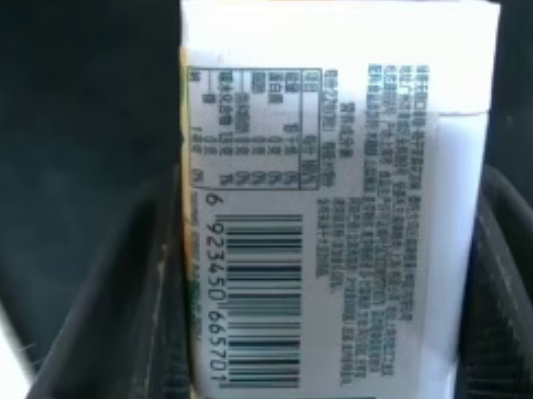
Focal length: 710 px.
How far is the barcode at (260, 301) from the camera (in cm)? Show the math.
Actual span ≈ 1.1 cm
Edge pixels: (222, 301), (301, 301)
Span in pixels = 301 - 222 = 79 px
Depth = focal length × actual span / span in pixels = 710 × 1.1 / 79 = 9.9 cm
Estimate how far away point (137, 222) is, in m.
0.103
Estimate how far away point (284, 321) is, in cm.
9.8
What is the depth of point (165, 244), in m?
0.098
